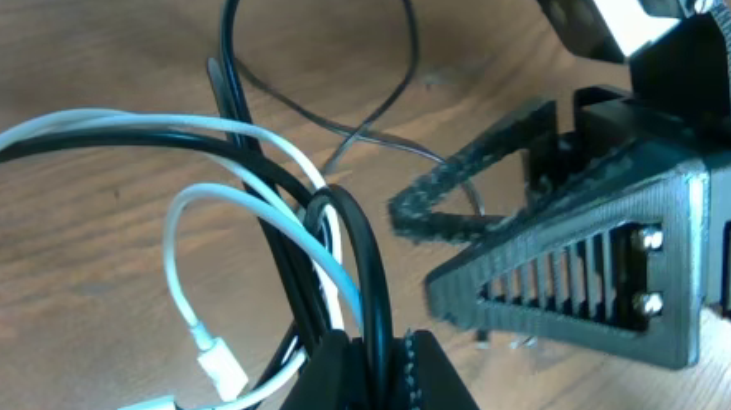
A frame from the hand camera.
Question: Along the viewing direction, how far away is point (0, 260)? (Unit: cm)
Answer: 33.2 centimeters.

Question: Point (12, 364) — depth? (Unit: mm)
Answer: 325 millimeters.

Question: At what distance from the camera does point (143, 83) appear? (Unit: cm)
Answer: 38.4 centimeters.

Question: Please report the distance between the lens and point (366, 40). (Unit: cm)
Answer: 45.9 centimeters.

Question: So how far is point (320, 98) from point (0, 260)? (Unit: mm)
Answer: 241 millimeters.

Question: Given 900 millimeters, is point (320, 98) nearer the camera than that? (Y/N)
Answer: Y.

